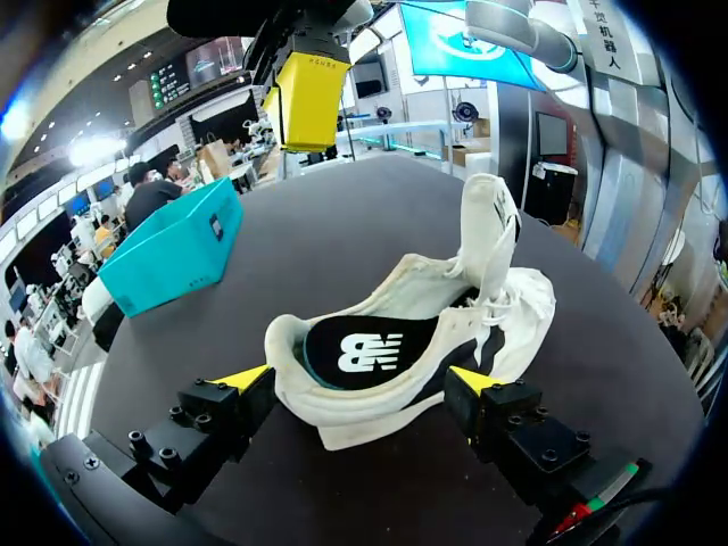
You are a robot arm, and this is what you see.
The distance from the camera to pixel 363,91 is 452 centimeters.
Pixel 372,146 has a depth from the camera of 482 centimeters.
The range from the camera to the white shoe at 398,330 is 17 centimeters.
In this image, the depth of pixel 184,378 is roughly 24 centimeters.
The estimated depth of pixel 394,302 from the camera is 18 centimeters.
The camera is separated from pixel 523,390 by 6 centimeters.
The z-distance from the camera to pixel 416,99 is 355 centimeters.
